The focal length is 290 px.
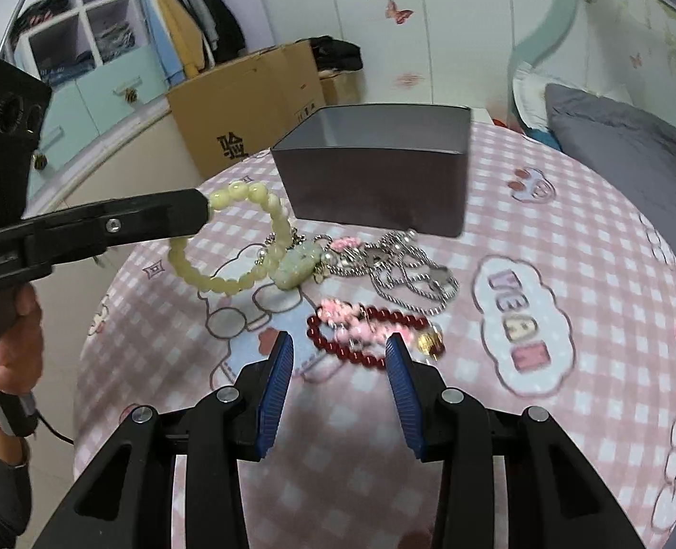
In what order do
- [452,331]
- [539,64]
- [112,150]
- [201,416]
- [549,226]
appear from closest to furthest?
1. [201,416]
2. [452,331]
3. [549,226]
4. [112,150]
5. [539,64]

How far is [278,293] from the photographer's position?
196 millimetres

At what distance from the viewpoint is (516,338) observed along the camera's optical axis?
5.45 inches

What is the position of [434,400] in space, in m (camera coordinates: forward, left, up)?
(0.078, -0.028, -0.037)

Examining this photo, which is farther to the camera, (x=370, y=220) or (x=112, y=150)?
(x=112, y=150)

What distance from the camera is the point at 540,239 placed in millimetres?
178

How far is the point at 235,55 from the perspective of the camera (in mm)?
1032

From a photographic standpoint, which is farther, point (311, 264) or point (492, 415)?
point (311, 264)

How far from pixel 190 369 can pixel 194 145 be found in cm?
99.1

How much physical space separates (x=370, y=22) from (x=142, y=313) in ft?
4.59

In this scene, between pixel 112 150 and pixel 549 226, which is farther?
pixel 112 150

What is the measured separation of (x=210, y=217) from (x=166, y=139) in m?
1.01

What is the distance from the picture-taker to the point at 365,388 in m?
0.14

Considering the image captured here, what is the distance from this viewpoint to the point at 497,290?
16.1 cm

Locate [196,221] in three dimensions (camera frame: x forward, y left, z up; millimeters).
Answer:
(106, 56, 21)

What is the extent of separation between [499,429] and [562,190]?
24.9 centimetres

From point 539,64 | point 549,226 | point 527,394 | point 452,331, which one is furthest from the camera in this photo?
point 539,64

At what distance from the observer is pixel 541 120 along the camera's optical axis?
810mm

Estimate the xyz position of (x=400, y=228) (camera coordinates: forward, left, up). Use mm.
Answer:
(211, -45, 34)

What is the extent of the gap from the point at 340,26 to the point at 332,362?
4.722 ft

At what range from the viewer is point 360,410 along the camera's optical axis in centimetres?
13.4

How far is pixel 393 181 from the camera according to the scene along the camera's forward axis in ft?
0.59

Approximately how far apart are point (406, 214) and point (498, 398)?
5.24 inches
